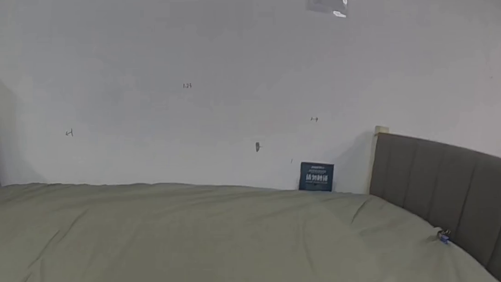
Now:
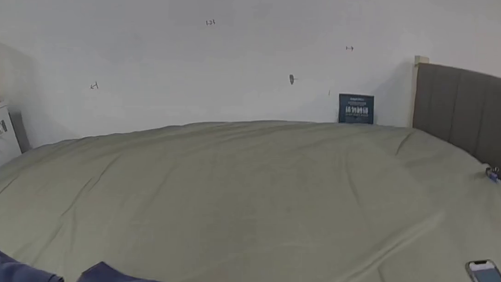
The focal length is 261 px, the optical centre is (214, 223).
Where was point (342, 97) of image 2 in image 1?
[304, 165]
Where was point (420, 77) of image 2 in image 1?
[379, 146]
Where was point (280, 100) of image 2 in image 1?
[245, 166]
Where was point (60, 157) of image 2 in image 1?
[29, 201]
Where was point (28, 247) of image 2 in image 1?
out of view
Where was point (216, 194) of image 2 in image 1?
[180, 261]
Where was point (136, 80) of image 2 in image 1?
[110, 134]
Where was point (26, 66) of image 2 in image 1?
[7, 100]
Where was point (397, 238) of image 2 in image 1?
out of view
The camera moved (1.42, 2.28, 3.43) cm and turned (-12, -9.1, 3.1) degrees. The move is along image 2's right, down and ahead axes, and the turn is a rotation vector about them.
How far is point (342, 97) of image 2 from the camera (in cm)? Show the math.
Same point in image 1: (304, 165)
Lens distortion: too large to triangulate
Estimated depth ≈ 102.0 cm
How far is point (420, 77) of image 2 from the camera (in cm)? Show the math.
Same point in image 1: (379, 146)
Lens distortion: too large to triangulate
Estimated depth ≈ 77.3 cm
